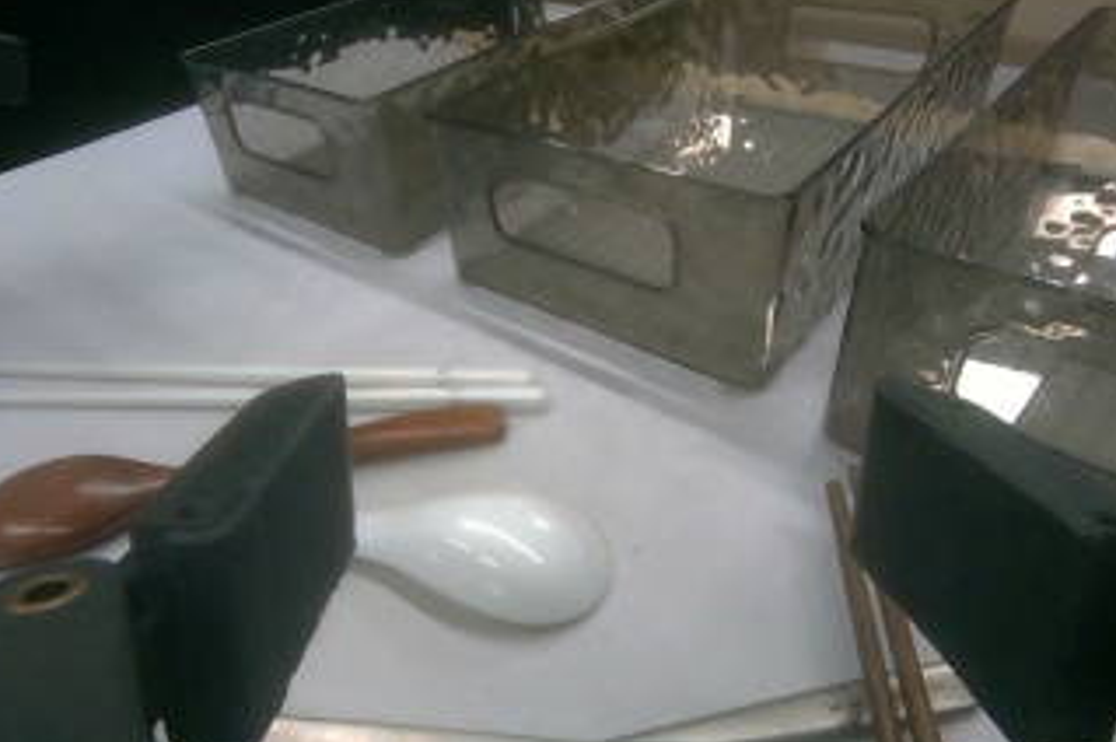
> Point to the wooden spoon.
[71, 495]
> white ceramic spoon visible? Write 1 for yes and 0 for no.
1
